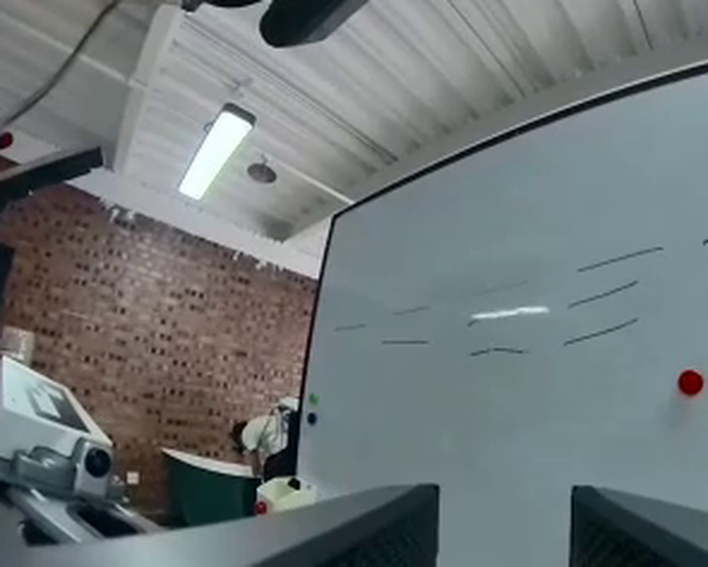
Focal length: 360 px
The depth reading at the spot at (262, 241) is 13.7 feet.
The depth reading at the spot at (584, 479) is 1.1 feet.
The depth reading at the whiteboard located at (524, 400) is 1.5 feet.
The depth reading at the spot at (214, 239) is 12.9 feet.
